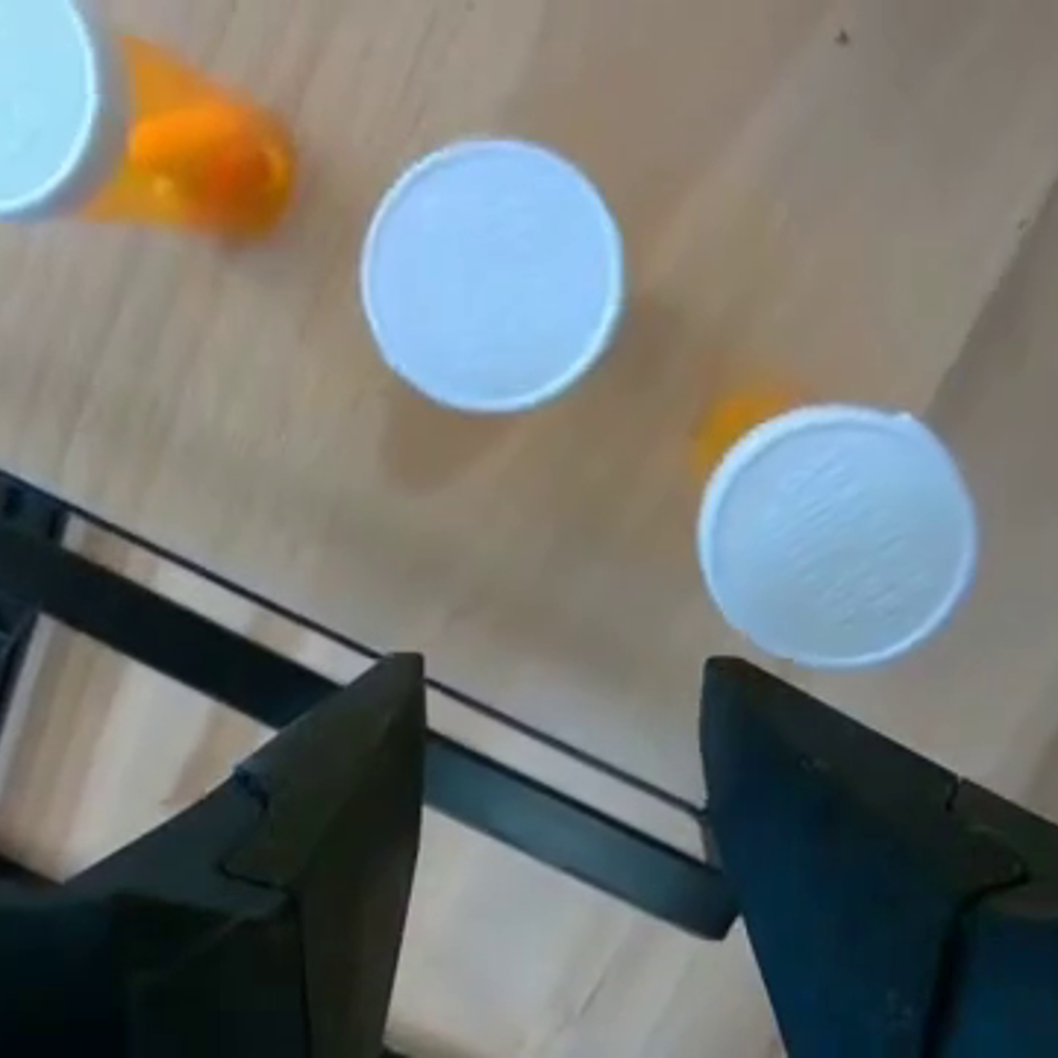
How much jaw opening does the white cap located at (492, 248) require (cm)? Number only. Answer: 2.6
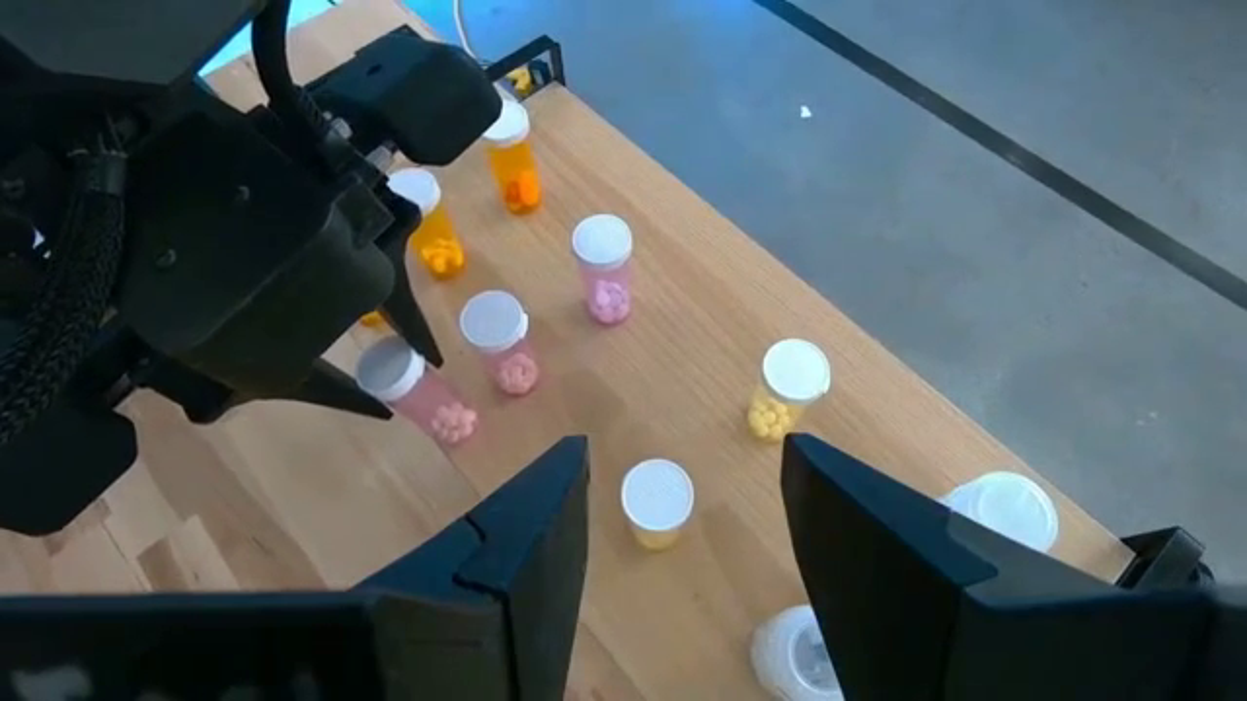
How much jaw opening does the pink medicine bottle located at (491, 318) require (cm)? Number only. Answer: 2.2
